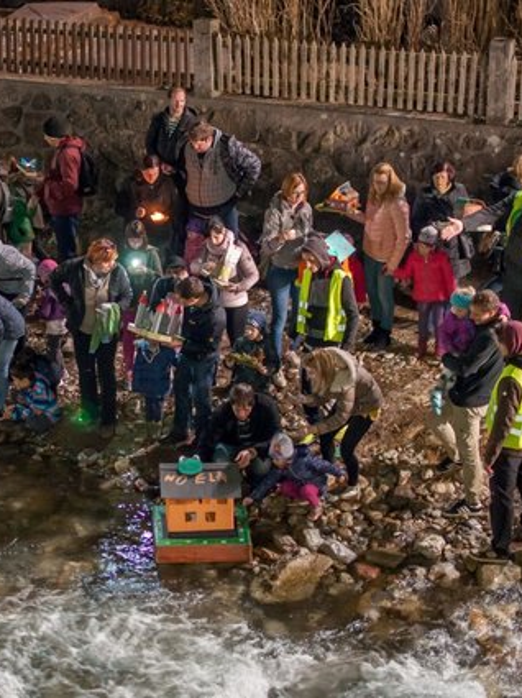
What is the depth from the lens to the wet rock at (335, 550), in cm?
1028.5
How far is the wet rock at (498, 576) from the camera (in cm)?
983.6
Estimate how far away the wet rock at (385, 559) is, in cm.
1017.2
